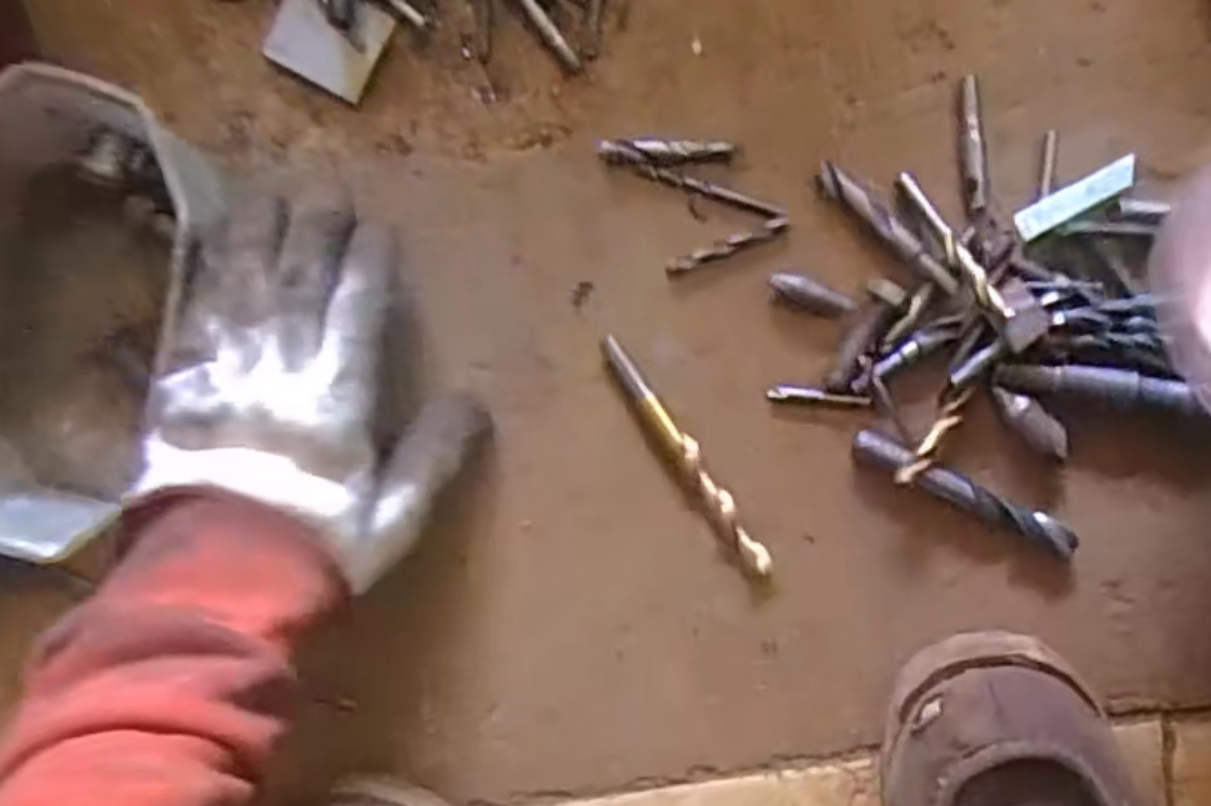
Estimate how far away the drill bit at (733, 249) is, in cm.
45.7
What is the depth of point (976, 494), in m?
0.447
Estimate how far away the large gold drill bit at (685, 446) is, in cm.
45.7
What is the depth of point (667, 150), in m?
0.451
